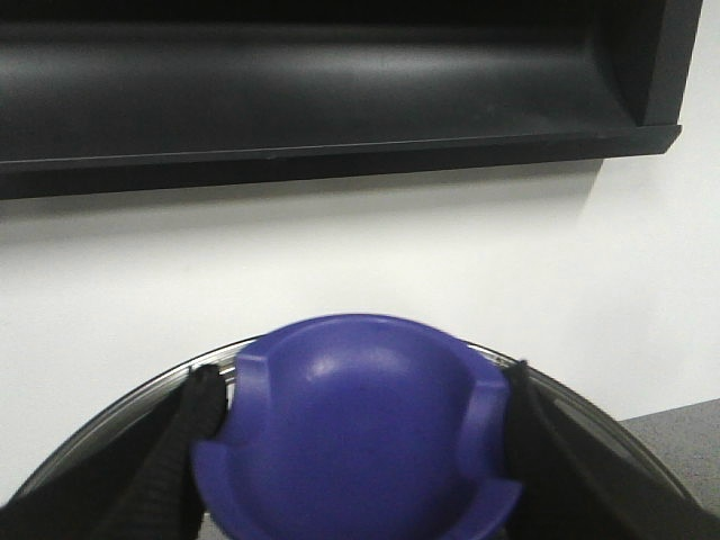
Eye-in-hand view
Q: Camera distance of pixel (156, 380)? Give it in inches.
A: About 6.4in
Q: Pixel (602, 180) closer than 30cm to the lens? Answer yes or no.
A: No
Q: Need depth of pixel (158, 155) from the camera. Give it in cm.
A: About 33.5cm
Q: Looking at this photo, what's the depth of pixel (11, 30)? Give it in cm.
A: About 33.5cm
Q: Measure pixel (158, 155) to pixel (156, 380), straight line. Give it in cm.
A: About 20.5cm
